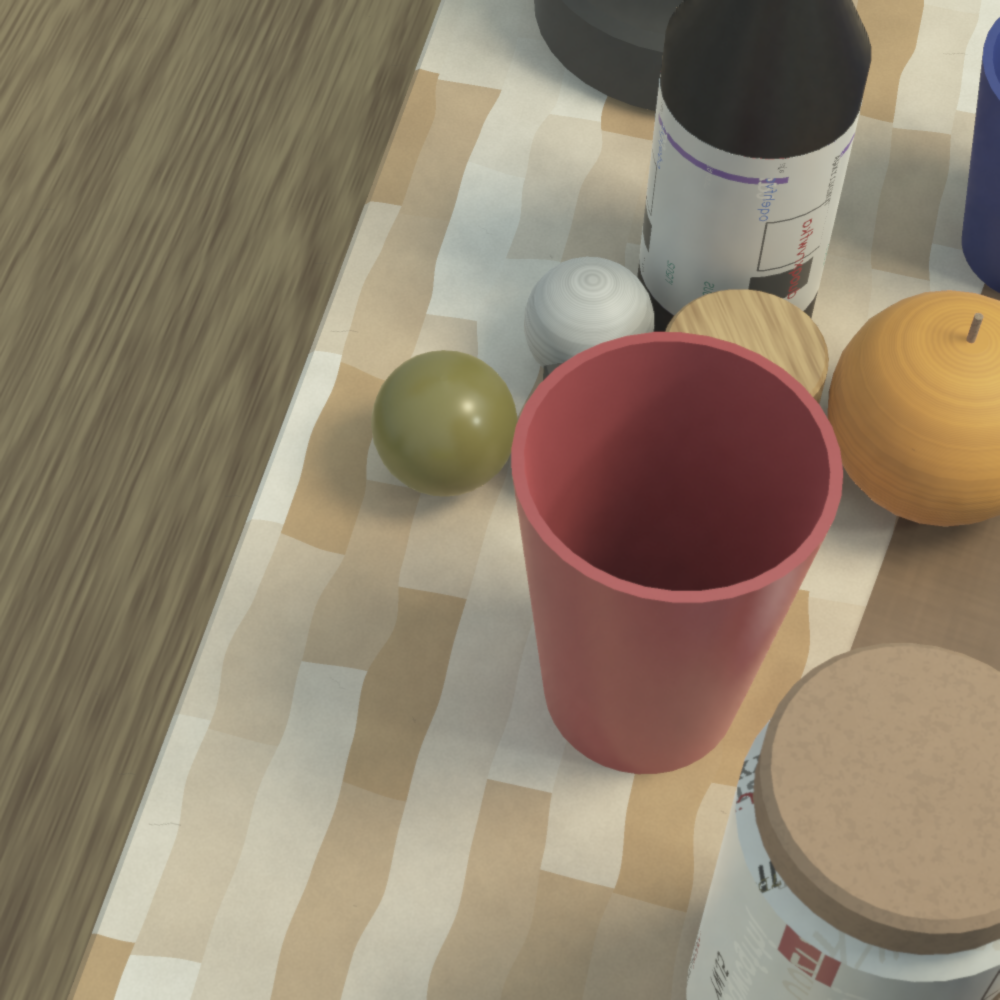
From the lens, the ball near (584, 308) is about 58.6 cm away.
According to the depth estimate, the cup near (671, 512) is 53.5 cm from the camera.
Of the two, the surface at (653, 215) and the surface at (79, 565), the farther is the surface at (79, 565).
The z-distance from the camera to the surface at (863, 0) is 71.8 cm.
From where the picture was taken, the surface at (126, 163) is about 164.0 cm away.
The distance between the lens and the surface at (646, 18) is 66.0 cm.
